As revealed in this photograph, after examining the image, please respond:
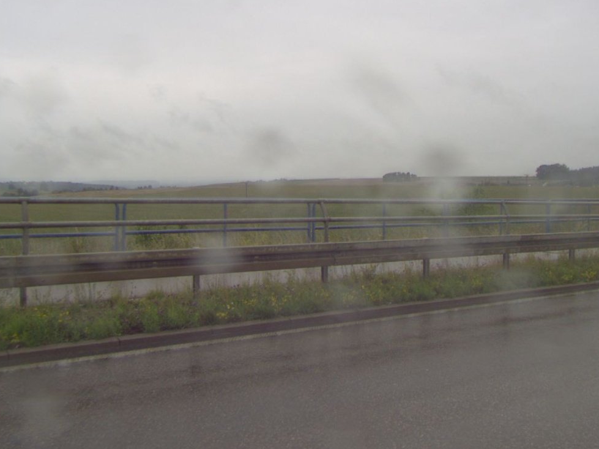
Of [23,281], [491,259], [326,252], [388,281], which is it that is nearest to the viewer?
[23,281]

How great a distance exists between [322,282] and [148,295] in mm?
2355

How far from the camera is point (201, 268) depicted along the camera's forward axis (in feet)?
23.2

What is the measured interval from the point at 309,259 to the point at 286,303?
33.2 inches

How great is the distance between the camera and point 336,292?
781cm

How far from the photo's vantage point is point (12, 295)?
20.4 ft

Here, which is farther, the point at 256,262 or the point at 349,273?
the point at 349,273

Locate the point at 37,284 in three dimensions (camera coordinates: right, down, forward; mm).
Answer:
(-2862, 629, 6472)

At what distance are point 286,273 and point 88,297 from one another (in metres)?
2.64

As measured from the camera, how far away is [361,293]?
8.00 metres

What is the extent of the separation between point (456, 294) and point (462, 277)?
0.67 metres

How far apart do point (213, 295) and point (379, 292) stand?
2.23 metres

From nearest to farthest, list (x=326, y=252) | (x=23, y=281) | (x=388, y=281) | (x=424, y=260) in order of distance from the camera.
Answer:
1. (x=23, y=281)
2. (x=326, y=252)
3. (x=388, y=281)
4. (x=424, y=260)

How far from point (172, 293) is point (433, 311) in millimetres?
3520

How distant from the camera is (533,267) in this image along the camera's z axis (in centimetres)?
1087

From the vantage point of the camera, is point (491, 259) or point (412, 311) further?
point (491, 259)

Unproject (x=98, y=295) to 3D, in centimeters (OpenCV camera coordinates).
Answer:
(-242, 82, 719)

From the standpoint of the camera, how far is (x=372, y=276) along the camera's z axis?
29.4 ft

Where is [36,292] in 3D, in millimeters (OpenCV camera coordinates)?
(-2822, 701, 6357)

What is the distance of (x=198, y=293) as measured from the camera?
7.42 metres

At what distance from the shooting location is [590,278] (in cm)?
1058

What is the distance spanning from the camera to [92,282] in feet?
22.4
